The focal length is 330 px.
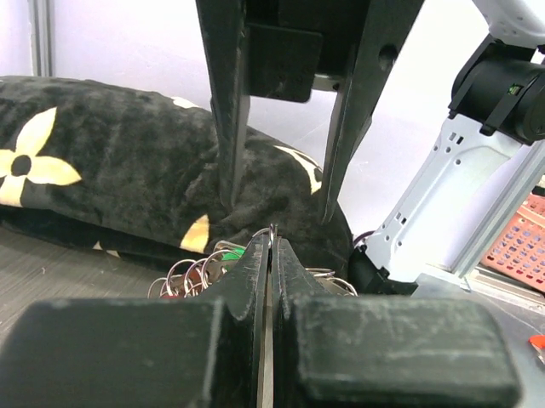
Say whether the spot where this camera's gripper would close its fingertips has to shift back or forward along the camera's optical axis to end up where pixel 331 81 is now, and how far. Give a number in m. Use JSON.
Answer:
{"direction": "forward", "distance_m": 0.044}

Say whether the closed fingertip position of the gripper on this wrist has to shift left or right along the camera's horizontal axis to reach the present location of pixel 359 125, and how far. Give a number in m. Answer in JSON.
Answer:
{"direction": "right", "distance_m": 0.042}

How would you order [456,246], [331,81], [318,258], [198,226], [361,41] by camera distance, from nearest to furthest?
[361,41] → [331,81] → [318,258] → [198,226] → [456,246]

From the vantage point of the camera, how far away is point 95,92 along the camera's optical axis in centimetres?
47.5

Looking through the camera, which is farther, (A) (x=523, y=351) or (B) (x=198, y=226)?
(A) (x=523, y=351)

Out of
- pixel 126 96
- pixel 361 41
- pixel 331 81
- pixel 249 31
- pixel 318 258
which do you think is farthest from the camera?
pixel 126 96

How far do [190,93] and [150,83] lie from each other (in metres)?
0.092

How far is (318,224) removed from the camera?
0.423 metres

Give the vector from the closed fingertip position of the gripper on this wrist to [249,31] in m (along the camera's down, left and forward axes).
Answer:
(-0.104, 0.009, 0.017)

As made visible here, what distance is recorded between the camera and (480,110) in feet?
1.095

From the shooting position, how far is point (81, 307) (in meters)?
0.034

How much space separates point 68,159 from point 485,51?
49.4 centimetres

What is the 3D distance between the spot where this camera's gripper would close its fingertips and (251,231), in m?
0.281

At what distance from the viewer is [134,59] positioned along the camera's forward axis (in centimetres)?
69.9

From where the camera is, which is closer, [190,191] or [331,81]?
[331,81]

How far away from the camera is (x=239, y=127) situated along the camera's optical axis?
0.538 feet

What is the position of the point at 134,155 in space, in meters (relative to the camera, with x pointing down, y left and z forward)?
(-0.066, 0.180, 0.436)

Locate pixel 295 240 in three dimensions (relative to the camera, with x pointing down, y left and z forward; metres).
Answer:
(0.043, -0.028, 0.416)

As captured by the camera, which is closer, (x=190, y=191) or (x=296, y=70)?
(x=296, y=70)

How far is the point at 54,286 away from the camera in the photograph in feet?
1.423

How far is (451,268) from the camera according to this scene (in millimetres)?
750

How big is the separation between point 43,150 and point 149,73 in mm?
358

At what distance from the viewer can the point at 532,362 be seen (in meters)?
0.559

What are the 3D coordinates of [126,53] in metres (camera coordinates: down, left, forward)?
(-0.322, 0.308, 0.697)

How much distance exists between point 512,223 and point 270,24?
0.800 meters

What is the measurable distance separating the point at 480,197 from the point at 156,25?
74.5 centimetres

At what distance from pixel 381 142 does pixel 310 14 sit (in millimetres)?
560
